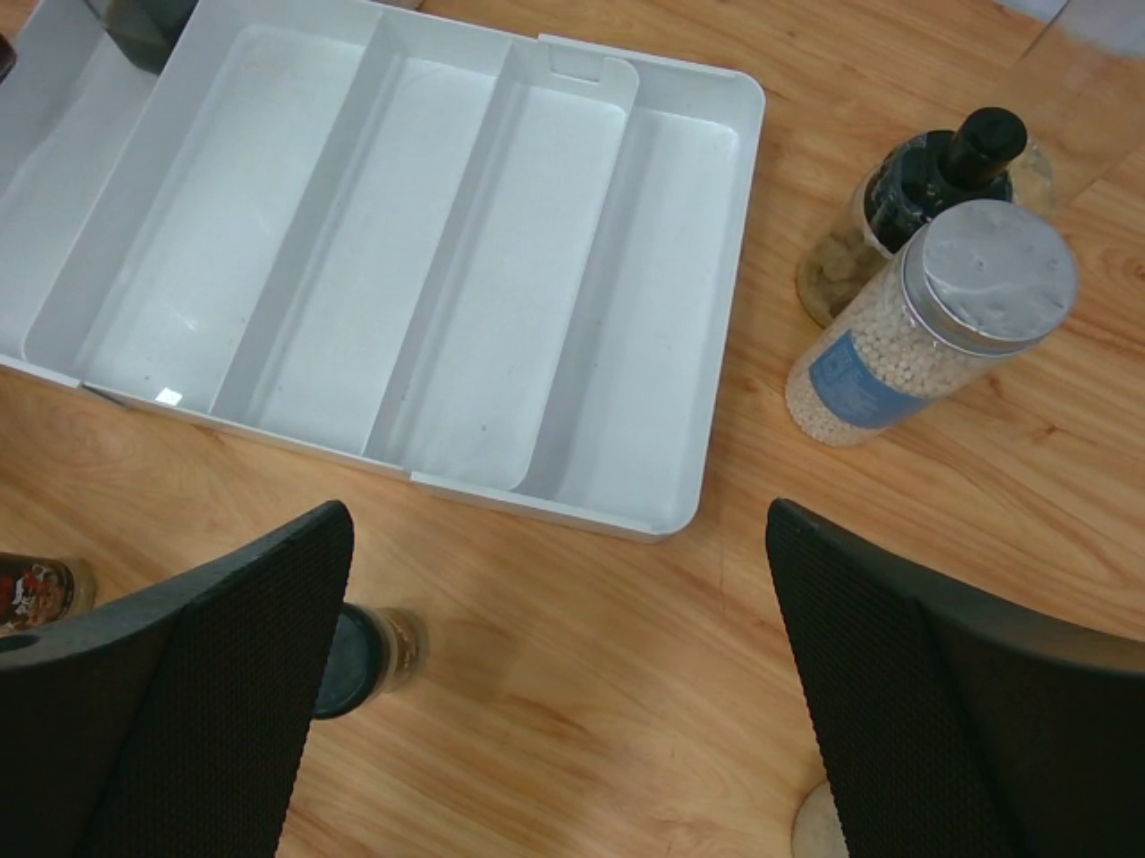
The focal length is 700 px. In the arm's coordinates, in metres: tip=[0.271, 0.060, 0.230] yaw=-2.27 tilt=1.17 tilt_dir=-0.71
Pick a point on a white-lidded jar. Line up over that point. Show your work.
White-lidded jar: pixel (975, 290)
Where the gripper would land: (548, 591)
Offset right in the picture ≈ 0.147 m
Offset up in the picture ≈ 0.092 m
Picture right, in the arm's axes = (cos(yaw), sin(yaw)) = (cos(-2.27), sin(-2.27)) = (-0.644, -0.765)
Picture up, in the arm's axes = (-sin(yaw), cos(yaw)) = (0.765, -0.644)
Move = offset right × picture right + offset up × picture up = 0.147 × (-0.644, -0.765) + 0.092 × (0.765, -0.644) = (-0.024, -0.172) m
Goal = tip + move = (0.271, 0.060) + (-0.024, -0.172) = (0.247, -0.112) m
Distance to move = √((-0.024)² + (-0.172)²) = 0.174 m
Lined up already (within 0.02 m)? 0.174 ≥ 0.02, so no
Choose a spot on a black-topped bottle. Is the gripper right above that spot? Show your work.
Black-topped bottle: pixel (940, 170)
Where the gripper would land: (548, 591)
Offset right in the picture ≈ 0.162 m
Offset up in the picture ≈ 0.163 m
Picture right, in the arm's axes = (cos(yaw), sin(yaw)) = (cos(-2.27), sin(-2.27)) = (-0.644, -0.765)
Picture up, in the arm's axes = (-sin(yaw), cos(yaw)) = (0.765, -0.644)
Move = offset right × picture right + offset up × picture up = 0.162 × (-0.644, -0.765) + 0.163 × (0.765, -0.644) = (0.020, -0.229) m
Goal = tip + move = (0.271, 0.060) + (0.020, -0.229) = (0.291, -0.169) m
Distance to move = √(0.020² + (-0.229)²) = 0.230 m
Lined up (within 0.02 m)? 0.230 ≥ 0.02, so no
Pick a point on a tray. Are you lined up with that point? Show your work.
Tray: pixel (399, 242)
Where the gripper would land: (548, 591)
Offset right in the picture ≈ -0.088 m
Offset up in the picture ≈ 0.196 m
Picture right, in the arm's axes = (cos(yaw), sin(yaw)) = (cos(-2.27), sin(-2.27)) = (-0.644, -0.765)
Picture up, in the arm's axes = (-sin(yaw), cos(yaw)) = (0.765, -0.644)
Move = offset right × picture right + offset up × picture up = -0.088 × (-0.644, -0.765) + 0.196 × (0.765, -0.644) = (0.207, -0.059) m
Goal = tip + move = (0.271, 0.060) + (0.207, -0.059) = (0.478, 0.001) m
Distance to move = √(0.207² + (-0.059)²) = 0.215 m
Lined up (within 0.02 m)? 0.215 ≥ 0.02, so no
